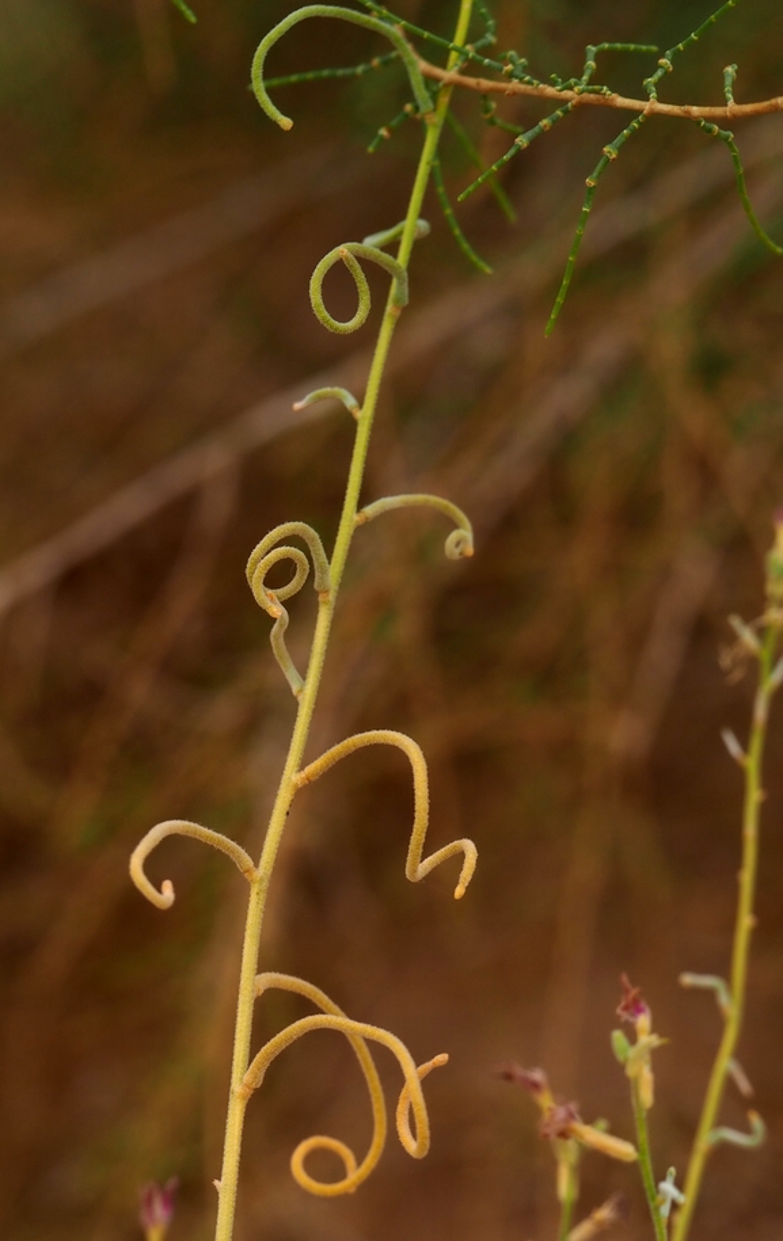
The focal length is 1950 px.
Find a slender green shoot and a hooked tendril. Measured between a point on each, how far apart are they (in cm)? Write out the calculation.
Slender green shoot: pixel (585, 213), depth ≈ 22.5 cm
Hooked tendril: pixel (419, 803), depth ≈ 20.8 cm
Gap across the image ≈ 6.9 cm
Depth gap = 22.5 - 20.8 = 1.7 cm
Distance = sqrt(gap across the image^2 + depth gap^2) = sqrt(6.9^2 + 1.7^2) = 7.1 cm
